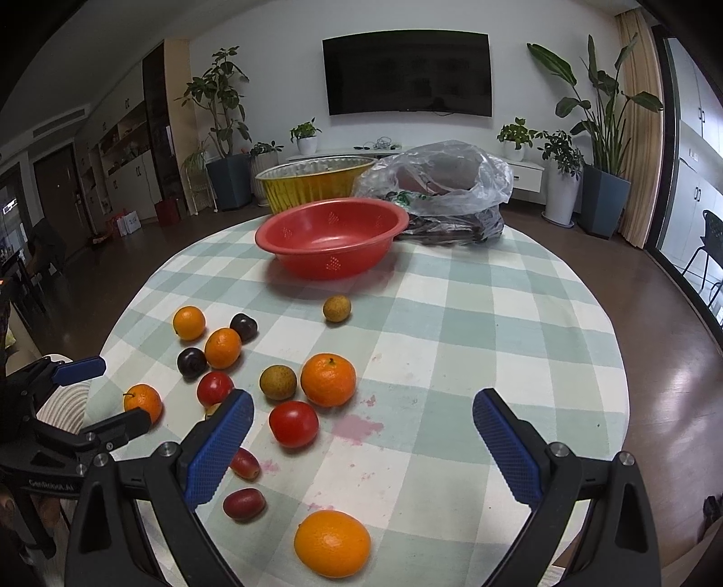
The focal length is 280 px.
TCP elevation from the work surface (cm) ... 6.5
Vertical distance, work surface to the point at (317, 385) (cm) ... 2.7
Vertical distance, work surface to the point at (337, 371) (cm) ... 3.0
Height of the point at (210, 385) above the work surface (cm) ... 2.5
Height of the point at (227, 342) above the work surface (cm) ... 2.7
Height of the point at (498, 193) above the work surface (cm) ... 9.5
